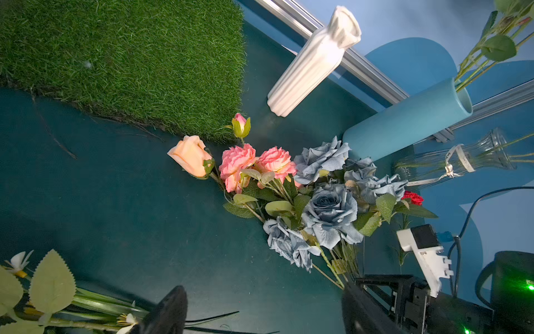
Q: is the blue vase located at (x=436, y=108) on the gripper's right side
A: yes
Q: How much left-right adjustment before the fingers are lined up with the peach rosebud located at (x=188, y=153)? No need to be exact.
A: Should be 98 millimetres to the left.
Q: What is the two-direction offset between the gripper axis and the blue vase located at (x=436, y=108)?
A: You'd move 290 millimetres to the right and 48 millimetres up.
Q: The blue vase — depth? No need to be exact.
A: About 313 millimetres.
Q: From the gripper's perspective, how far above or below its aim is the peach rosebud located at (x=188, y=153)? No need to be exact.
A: Estimate: 7 millimetres up.
